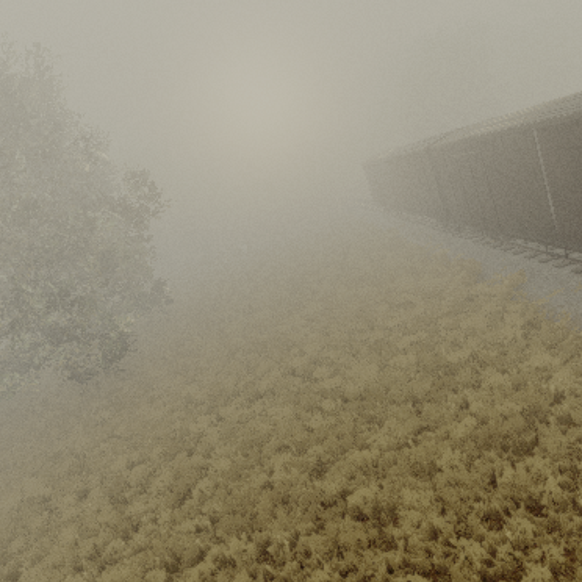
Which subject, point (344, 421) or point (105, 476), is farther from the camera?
point (105, 476)

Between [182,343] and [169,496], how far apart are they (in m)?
15.4

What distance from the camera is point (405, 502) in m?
8.61

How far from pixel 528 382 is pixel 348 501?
4.79 meters

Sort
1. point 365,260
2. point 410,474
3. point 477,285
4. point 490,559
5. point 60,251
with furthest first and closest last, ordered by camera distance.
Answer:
point 365,260 > point 60,251 > point 477,285 > point 410,474 > point 490,559

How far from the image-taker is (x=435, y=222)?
3028cm

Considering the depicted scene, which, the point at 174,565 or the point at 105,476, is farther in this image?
the point at 105,476

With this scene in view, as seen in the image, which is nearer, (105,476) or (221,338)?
(105,476)

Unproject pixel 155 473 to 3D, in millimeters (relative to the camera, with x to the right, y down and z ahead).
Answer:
(-3685, 5041, 13702)

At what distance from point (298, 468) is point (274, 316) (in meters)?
14.2

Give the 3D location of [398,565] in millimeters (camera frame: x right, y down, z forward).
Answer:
(1707, 4356, 7625)

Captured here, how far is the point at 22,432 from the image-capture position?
2162 cm

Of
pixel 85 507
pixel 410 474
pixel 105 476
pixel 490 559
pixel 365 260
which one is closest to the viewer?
pixel 490 559

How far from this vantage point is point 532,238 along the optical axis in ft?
52.0

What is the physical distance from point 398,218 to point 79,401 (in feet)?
85.2

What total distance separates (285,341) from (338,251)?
54.5 feet

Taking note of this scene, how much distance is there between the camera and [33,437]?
68.4 ft

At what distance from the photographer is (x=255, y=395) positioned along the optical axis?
16400mm

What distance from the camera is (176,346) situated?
88.0ft
